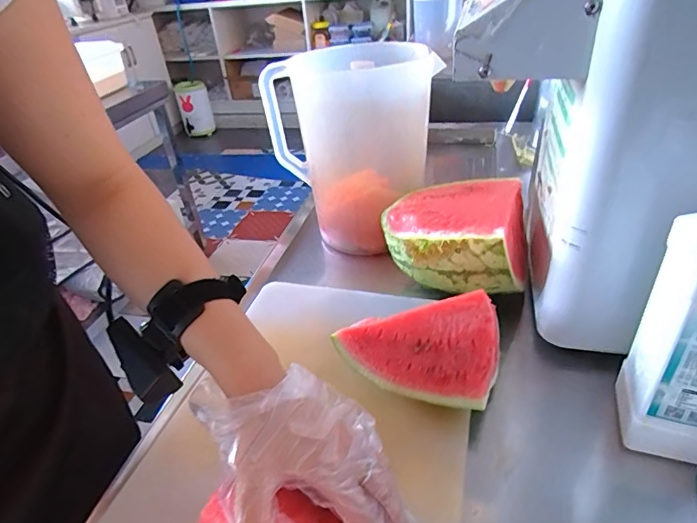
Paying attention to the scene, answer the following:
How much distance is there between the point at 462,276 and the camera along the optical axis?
1.670 feet

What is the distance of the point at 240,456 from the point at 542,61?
0.37 m

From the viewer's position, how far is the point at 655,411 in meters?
0.37

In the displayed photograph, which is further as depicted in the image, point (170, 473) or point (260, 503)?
point (170, 473)

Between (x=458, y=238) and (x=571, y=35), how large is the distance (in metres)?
0.21

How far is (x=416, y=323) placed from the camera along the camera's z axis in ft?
1.45

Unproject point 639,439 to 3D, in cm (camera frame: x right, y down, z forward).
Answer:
(24.8, 15.2, 38.8)

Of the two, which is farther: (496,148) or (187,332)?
(496,148)

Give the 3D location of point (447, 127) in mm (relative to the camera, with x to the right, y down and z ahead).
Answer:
(257, -347, 1185)

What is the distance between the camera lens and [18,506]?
452 millimetres

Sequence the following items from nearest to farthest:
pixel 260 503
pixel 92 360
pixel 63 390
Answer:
pixel 260 503, pixel 63 390, pixel 92 360

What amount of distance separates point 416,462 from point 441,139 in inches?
37.42

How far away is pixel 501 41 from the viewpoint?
36.6cm

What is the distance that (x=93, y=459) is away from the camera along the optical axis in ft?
1.72

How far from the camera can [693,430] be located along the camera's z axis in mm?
363

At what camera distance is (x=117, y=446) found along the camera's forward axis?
55.8 centimetres

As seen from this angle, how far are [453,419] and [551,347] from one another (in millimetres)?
184

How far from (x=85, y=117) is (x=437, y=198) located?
0.43m

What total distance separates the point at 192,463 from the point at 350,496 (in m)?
0.21

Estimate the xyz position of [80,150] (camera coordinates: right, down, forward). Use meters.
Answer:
(-0.187, -0.078, 0.319)

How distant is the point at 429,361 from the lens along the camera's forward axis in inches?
17.04

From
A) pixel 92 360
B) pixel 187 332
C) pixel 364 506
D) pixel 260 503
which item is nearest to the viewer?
pixel 260 503

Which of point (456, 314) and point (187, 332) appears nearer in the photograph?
point (187, 332)
